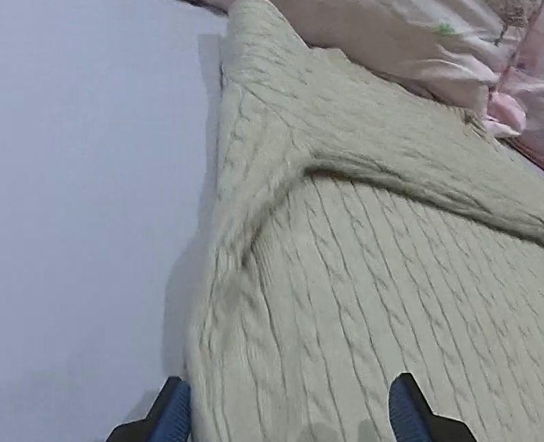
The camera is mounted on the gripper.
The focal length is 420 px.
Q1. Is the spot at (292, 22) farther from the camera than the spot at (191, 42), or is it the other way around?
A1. The spot at (292, 22)

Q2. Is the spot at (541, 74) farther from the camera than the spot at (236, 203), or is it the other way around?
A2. The spot at (541, 74)

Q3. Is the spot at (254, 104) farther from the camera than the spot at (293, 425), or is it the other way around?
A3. The spot at (254, 104)

